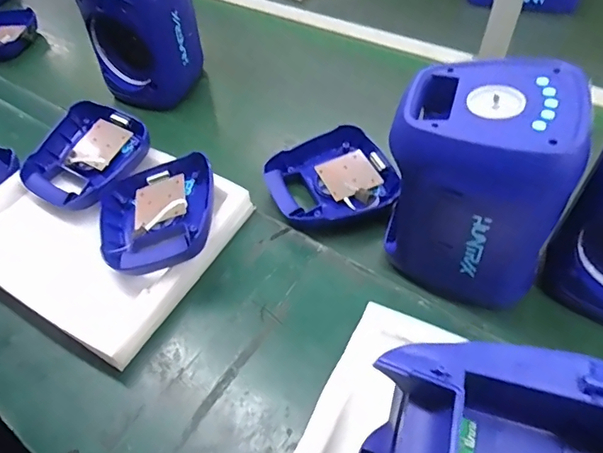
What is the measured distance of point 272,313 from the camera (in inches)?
23.17

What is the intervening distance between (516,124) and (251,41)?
0.89 metres

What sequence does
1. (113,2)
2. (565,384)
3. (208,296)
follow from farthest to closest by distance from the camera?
(113,2)
(208,296)
(565,384)

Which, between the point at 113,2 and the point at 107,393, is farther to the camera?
the point at 113,2

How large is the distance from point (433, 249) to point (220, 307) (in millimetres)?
266

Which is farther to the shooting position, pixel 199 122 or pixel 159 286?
pixel 199 122

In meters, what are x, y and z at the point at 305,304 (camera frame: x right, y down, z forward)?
(0.003, 0.097, 0.597)

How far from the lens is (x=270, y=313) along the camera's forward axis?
588mm

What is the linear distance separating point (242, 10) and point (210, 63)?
14.8 cm

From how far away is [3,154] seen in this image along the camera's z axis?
0.72 m

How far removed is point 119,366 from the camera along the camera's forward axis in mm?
529

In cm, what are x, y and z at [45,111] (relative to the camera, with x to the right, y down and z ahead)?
(-63.5, -28.4, 111.3)

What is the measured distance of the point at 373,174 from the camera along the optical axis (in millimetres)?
718

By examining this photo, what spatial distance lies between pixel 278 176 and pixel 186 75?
0.33m

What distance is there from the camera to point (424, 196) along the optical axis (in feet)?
1.61

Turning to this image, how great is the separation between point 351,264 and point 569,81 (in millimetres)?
315

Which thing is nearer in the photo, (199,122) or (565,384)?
(565,384)

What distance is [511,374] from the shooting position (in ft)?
1.00

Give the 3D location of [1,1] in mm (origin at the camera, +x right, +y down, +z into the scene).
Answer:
(-811, -608, 1193)

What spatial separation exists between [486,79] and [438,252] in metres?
0.19

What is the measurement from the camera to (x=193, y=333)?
0.57 m

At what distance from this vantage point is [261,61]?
123.2cm

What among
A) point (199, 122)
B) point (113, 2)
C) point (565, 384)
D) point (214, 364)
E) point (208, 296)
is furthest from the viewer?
point (199, 122)
